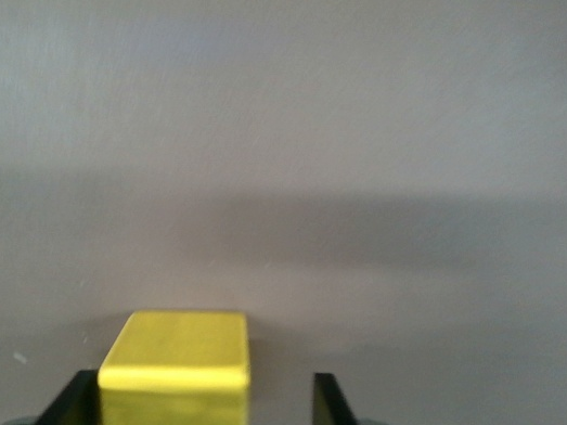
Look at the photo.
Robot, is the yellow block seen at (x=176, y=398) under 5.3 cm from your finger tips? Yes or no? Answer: yes
